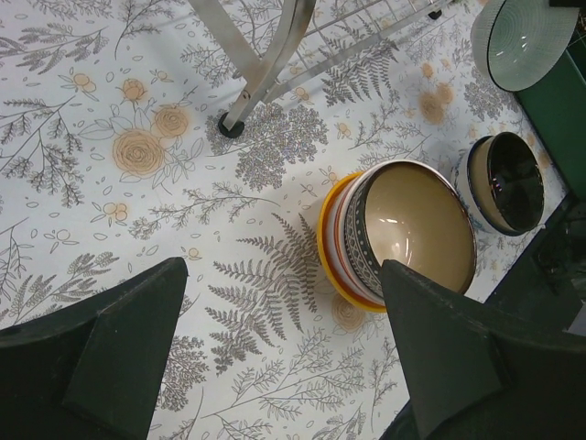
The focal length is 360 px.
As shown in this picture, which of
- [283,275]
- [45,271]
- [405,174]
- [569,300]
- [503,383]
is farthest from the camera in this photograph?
[569,300]

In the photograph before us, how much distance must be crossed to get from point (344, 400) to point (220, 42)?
12.91 inches

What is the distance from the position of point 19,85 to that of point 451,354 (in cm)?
32.6

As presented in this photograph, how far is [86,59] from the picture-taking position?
0.947 ft

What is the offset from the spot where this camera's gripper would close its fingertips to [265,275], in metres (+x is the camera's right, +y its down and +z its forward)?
(-0.017, 0.028, 0.169)

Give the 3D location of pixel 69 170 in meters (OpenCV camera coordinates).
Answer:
(-0.163, -0.040, 0.267)

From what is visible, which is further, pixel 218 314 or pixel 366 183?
pixel 218 314

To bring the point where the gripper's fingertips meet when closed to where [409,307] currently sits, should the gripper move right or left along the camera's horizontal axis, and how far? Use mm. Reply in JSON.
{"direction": "right", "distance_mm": 41}

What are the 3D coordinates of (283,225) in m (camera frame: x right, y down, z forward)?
(-0.002, 0.002, 0.336)

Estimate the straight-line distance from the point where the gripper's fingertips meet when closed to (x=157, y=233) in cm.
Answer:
17.0

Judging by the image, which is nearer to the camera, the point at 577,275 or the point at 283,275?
the point at 283,275

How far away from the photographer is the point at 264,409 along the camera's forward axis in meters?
0.295

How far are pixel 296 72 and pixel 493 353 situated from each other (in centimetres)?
36.3

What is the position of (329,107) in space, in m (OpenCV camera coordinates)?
(0.047, -0.125, 0.389)

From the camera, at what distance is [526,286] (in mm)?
479

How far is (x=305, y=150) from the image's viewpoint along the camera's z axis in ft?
1.196

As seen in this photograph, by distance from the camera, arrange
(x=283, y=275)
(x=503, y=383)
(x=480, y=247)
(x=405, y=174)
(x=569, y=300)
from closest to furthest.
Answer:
(x=503, y=383) → (x=405, y=174) → (x=283, y=275) → (x=480, y=247) → (x=569, y=300)

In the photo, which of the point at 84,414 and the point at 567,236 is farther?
the point at 567,236

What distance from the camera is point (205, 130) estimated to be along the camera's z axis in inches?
12.64

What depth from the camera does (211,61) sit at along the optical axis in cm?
33.7

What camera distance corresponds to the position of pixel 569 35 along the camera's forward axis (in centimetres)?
36.3

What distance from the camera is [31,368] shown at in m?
0.061

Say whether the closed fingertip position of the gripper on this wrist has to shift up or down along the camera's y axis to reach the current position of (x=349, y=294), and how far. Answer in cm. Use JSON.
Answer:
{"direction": "down", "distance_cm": 4.0}

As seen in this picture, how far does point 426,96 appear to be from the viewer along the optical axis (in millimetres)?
465

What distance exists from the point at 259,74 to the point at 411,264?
0.196 m

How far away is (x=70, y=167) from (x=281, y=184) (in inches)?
6.93

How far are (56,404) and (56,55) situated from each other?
30.1cm
